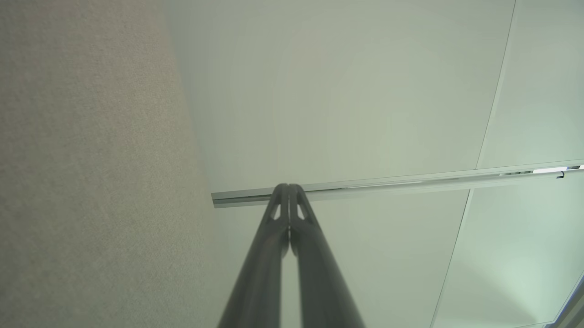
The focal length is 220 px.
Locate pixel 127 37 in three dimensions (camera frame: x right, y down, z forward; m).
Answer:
(-0.178, -0.147, 0.230)

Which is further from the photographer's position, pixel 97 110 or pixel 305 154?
pixel 305 154

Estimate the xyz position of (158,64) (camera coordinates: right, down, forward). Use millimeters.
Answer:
(-179, -147, 290)

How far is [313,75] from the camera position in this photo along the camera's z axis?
0.660 m

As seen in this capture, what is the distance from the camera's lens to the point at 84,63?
17.0 cm

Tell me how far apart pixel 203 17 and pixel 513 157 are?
3.710 ft

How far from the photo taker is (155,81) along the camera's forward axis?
0.275m

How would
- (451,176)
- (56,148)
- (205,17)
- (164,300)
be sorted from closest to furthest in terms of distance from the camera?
(56,148) → (164,300) → (205,17) → (451,176)

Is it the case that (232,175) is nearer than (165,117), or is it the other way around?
(165,117)

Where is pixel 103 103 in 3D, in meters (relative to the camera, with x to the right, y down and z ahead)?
(-0.162, -0.060, 0.184)

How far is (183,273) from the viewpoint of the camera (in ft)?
0.900

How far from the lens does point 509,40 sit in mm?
628

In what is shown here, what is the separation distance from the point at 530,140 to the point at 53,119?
3.941ft

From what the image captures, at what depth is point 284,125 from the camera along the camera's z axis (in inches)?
28.46

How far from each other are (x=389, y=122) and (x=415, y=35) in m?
0.255

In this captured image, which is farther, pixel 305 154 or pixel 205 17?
pixel 305 154

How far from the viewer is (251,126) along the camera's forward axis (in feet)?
2.334

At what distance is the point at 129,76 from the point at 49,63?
0.285ft

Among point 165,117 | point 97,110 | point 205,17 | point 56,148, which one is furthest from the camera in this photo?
point 205,17

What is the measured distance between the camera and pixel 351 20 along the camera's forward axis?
0.599m

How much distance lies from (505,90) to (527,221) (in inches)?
25.37

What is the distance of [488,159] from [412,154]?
29.5 cm

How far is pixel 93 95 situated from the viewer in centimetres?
17.4
